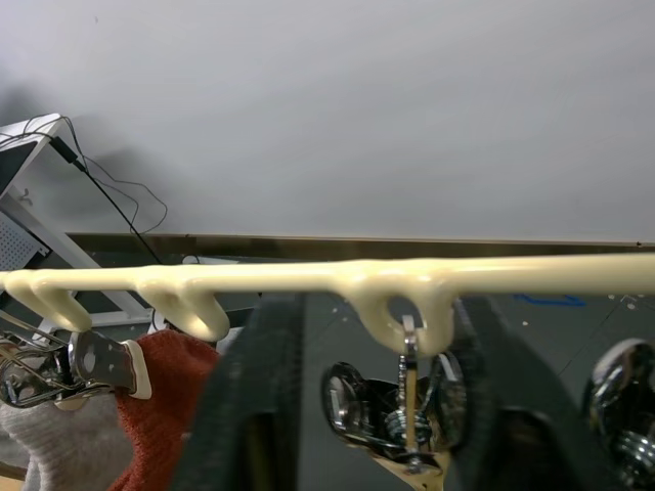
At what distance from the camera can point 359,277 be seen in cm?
7.6

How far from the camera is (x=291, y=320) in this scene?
2.90 inches

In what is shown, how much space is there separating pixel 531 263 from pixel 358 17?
774mm

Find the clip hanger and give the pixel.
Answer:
(338, 276)

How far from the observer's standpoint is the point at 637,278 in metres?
0.066

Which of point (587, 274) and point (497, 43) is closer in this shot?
point (587, 274)

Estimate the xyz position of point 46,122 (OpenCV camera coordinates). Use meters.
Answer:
(-0.679, -0.291, 0.951)

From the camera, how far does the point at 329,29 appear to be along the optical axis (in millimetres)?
753

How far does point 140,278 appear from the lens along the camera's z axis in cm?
9.1

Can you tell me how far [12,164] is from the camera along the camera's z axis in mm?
876

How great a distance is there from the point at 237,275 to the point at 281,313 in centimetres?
1.5

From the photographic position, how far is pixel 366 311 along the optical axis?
7.6 cm

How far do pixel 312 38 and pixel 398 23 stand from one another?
0.551ft

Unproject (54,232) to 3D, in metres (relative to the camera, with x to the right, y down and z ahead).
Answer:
(-0.679, -0.026, 0.981)

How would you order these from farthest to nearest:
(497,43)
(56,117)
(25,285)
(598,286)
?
(56,117)
(497,43)
(25,285)
(598,286)

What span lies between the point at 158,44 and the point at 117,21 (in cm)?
9.4

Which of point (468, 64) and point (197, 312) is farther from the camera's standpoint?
point (468, 64)

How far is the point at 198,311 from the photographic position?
0.088 metres
